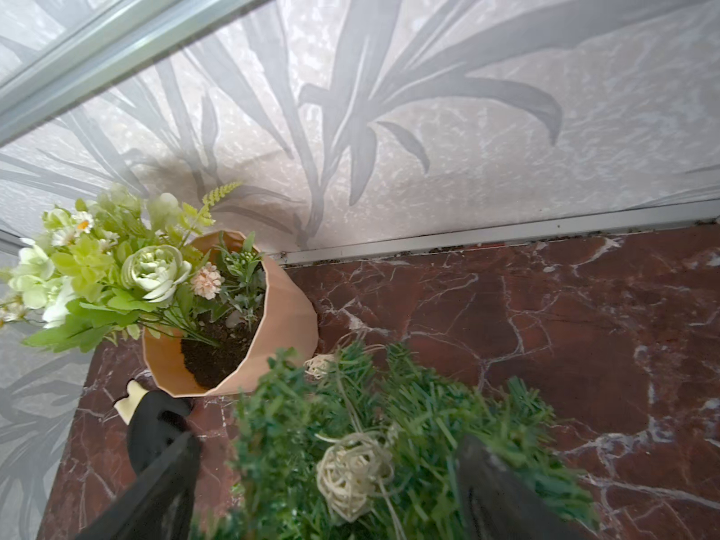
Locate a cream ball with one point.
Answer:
(353, 472)

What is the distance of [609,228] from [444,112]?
272 millimetres

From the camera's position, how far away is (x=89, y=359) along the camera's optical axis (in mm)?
699

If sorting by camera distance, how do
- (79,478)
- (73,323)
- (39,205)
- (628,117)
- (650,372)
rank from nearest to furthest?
(73,323) < (628,117) < (650,372) < (39,205) < (79,478)

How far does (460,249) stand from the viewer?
467mm

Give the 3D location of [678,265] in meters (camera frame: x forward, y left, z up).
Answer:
(0.385, -0.351, 0.005)

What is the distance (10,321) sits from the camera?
285 millimetres

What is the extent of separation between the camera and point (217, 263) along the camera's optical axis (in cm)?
36.1

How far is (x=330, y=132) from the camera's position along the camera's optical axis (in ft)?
1.080

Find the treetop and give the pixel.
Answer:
(416, 421)

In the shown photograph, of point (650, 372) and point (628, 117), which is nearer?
point (628, 117)

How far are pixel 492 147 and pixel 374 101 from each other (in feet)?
0.460

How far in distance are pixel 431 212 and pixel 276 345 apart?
279 millimetres

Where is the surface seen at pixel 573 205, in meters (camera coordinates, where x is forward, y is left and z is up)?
(0.437, -0.276, 0.079)

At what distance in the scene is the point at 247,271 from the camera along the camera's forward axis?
1.145ft

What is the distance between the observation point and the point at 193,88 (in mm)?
278

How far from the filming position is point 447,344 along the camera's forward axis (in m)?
0.429

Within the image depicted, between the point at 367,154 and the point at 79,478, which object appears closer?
the point at 367,154

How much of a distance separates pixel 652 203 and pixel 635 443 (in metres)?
0.263
